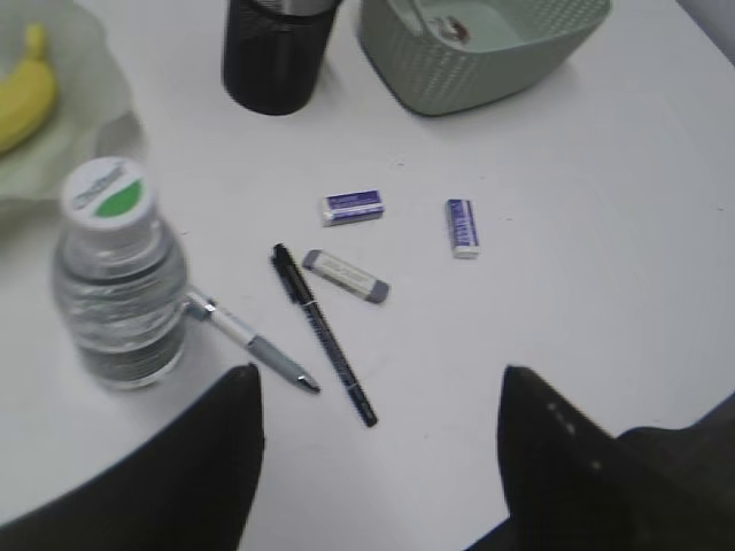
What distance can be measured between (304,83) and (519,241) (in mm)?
215

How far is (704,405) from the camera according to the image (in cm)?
44.7

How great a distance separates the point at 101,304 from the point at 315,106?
0.29m

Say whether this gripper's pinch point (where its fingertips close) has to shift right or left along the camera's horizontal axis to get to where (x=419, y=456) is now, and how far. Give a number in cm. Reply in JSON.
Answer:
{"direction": "right", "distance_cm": 3.1}

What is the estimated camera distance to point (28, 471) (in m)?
0.30

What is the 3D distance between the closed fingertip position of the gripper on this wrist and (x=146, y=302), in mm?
157

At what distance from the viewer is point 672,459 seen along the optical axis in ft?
1.35

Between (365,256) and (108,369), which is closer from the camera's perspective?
(108,369)

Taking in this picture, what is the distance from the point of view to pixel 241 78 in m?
0.43

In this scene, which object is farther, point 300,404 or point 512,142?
point 512,142

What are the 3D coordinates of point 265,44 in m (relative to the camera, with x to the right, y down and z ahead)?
(-0.071, -0.146, 0.394)

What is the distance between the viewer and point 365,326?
0.40 meters

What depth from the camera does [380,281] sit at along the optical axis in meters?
0.41

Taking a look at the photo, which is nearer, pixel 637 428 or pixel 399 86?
pixel 637 428

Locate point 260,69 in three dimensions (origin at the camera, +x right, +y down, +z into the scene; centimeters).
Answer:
(-7.9, -13.5, 41.4)

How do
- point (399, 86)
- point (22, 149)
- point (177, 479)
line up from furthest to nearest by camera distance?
point (399, 86) > point (22, 149) > point (177, 479)

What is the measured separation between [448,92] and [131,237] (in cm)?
32.1

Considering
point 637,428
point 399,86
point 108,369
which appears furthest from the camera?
point 399,86

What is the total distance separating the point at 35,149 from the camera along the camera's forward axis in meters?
0.38

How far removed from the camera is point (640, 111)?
0.59 m

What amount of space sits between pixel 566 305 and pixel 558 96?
0.745 feet

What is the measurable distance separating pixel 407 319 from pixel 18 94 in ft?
0.97

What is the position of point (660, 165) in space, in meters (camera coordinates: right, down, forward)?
(0.286, -0.087, 0.557)

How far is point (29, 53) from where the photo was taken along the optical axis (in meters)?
0.38

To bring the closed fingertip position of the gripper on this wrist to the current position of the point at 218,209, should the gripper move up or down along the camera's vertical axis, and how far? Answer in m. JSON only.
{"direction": "up", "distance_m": 0.064}

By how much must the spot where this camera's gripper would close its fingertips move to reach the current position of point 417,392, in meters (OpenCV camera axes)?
(0.032, 0.062, 0.264)

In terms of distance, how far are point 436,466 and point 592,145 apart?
13.55 inches
